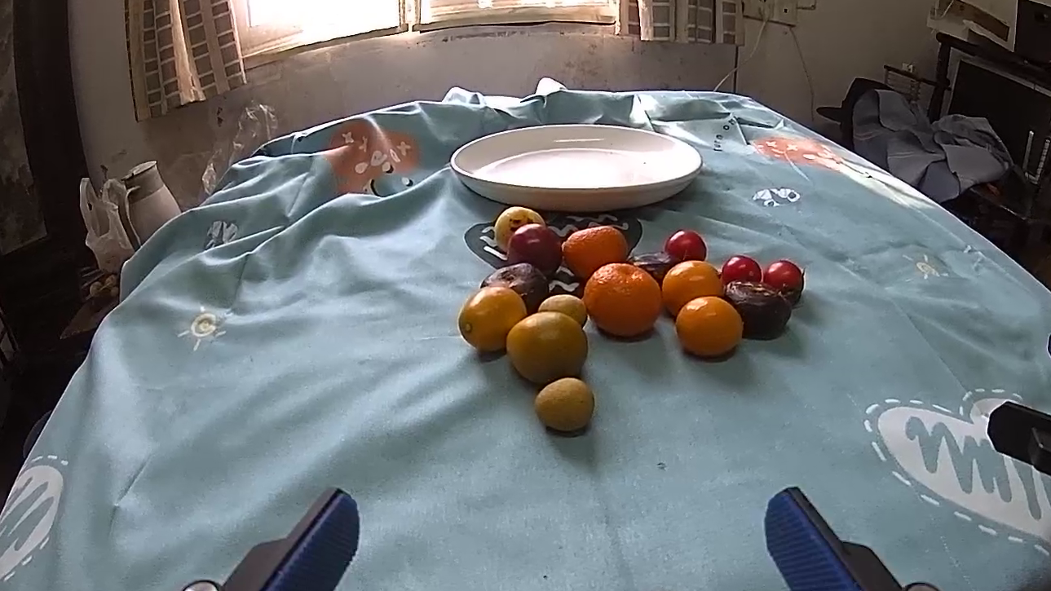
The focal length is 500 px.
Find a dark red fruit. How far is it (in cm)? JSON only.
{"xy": [535, 249], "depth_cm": 33.9}
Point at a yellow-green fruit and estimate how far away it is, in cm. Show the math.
Location: (548, 346)
Opposite edges: (509, 359), (586, 335)
Apparent span = √((586 - 509)² + (359 - 335)²) = 81 px
Actual span ≈ 4.2 cm
Distance from the camera = focal length × actual span / apparent span = 500 × 4.2 / 81 = 25.9 cm
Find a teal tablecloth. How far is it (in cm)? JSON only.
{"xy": [314, 401], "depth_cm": 25.5}
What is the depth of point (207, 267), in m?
0.342
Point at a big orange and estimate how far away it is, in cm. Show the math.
Location: (623, 299)
Opposite edges: (583, 301), (661, 301)
Apparent span = 661 - 583 = 78 px
Actual span ≈ 4.6 cm
Distance from the camera = focal length × actual span / apparent span = 500 × 4.6 / 78 = 29.5 cm
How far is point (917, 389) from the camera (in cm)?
24.5
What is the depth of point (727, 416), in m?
0.244
